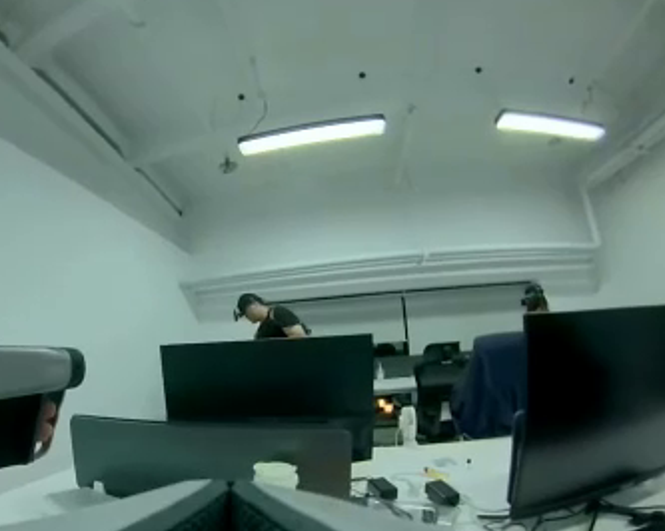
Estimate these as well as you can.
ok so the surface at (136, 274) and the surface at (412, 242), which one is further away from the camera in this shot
The surface at (412, 242)

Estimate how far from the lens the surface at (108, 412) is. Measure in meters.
1.56 meters

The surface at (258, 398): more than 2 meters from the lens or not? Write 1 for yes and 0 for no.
0

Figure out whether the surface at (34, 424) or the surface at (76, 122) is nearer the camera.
The surface at (34, 424)

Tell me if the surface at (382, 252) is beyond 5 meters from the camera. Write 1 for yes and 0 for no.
0

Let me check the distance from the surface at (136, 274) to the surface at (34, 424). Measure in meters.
2.79 meters

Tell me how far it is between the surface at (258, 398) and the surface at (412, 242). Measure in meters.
3.32 meters

